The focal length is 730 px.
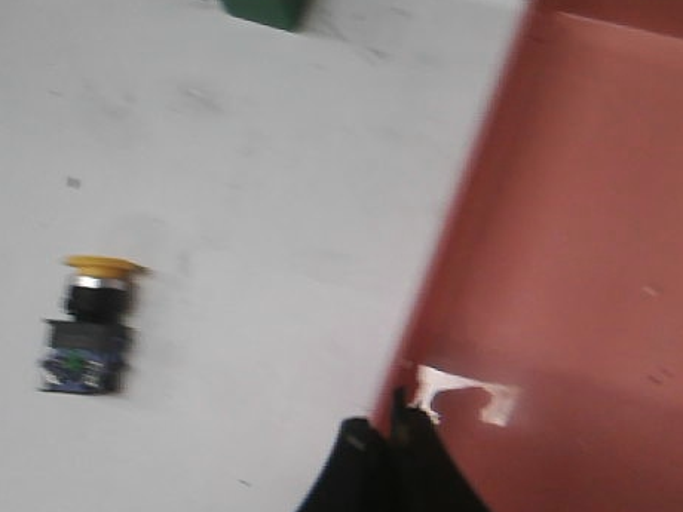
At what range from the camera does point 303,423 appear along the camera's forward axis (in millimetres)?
411

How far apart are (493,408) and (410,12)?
0.24 meters

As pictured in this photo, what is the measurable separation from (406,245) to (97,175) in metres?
0.19

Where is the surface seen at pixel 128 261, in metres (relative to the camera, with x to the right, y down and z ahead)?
(-0.126, 0.004, 0.441)

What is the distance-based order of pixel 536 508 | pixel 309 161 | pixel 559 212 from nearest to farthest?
pixel 536 508 → pixel 559 212 → pixel 309 161

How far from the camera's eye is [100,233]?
44.9cm

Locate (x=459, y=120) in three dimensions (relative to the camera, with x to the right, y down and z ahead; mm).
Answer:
(70, -80, 432)

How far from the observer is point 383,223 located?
427 millimetres

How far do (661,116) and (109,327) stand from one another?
333mm

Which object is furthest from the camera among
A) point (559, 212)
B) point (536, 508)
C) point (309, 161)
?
point (309, 161)

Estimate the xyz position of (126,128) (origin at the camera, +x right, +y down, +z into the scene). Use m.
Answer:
(-0.131, -0.078, 0.459)

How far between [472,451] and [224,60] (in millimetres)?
277

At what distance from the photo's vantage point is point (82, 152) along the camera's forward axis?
0.46 m

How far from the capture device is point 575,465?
38.5 cm

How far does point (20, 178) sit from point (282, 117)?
0.544 ft

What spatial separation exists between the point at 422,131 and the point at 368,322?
0.12 metres

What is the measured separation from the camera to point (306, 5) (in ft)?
1.50

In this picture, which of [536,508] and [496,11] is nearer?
[536,508]

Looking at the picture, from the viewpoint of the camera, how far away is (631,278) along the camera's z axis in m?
0.40

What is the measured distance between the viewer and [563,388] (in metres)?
0.39

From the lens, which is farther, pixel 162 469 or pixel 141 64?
pixel 141 64

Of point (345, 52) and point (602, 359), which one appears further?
point (345, 52)

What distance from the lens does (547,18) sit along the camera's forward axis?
0.43 metres
